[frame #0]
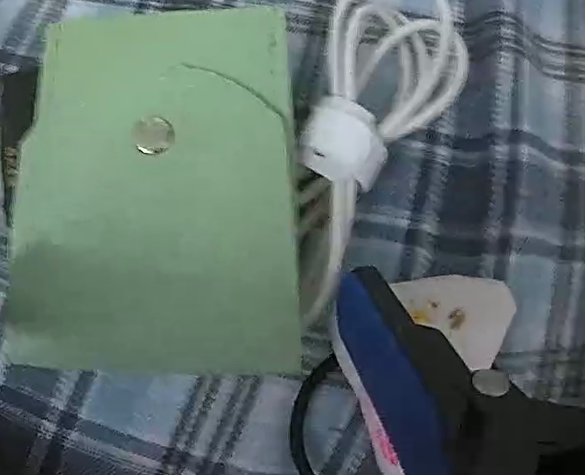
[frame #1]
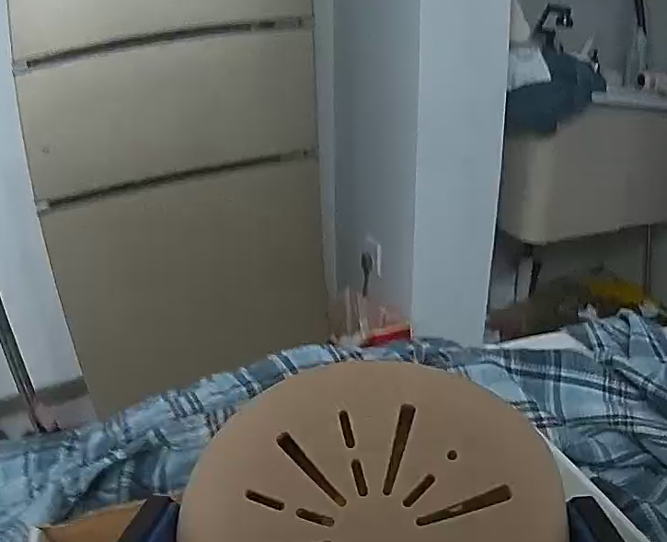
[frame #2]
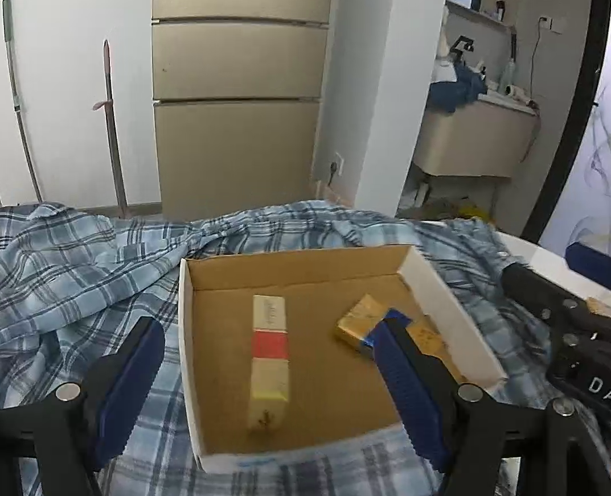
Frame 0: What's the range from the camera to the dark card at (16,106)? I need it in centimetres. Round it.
13
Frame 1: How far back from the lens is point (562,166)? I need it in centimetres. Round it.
135
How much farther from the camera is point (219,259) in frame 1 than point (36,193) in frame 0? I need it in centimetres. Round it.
92
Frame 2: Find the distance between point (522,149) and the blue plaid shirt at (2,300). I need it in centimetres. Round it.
205
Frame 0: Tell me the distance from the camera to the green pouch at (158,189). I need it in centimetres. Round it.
12
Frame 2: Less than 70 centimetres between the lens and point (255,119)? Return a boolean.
false
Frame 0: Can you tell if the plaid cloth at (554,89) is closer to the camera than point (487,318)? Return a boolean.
false
